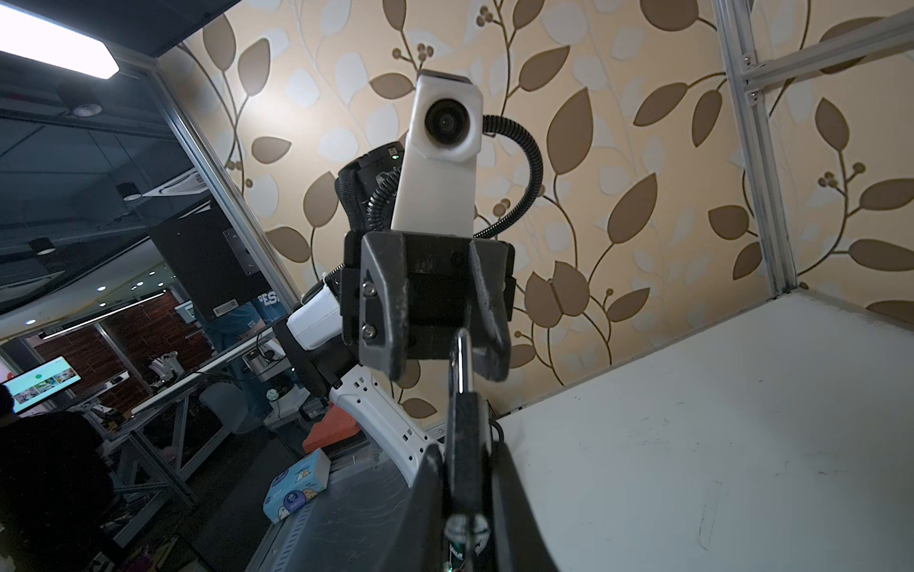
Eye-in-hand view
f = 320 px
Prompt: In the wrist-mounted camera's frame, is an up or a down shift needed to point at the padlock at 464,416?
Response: Up.

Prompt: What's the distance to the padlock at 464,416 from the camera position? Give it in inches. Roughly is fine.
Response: ~4 inches.

